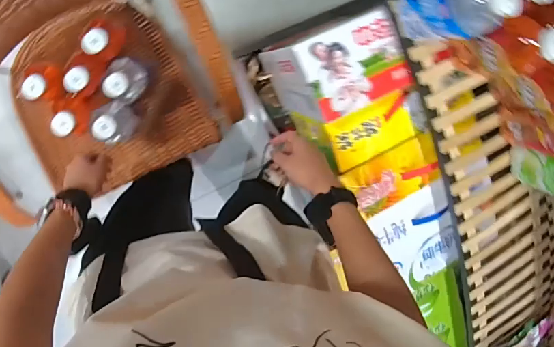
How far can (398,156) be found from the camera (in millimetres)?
784

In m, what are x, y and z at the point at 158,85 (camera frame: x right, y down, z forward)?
(-0.255, -0.195, 0.877)

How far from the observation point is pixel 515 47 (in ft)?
1.664

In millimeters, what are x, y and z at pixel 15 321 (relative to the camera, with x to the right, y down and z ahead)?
(-244, 143, 323)

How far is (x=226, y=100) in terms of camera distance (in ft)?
2.496

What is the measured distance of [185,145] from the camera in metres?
0.925

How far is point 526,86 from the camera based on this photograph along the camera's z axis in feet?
1.864

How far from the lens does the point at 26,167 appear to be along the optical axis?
124.5 centimetres

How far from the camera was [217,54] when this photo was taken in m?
0.712

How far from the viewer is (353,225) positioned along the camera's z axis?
508mm

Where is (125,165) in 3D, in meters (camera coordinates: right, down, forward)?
(-0.344, -0.020, 0.911)

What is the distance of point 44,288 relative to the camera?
0.381 m
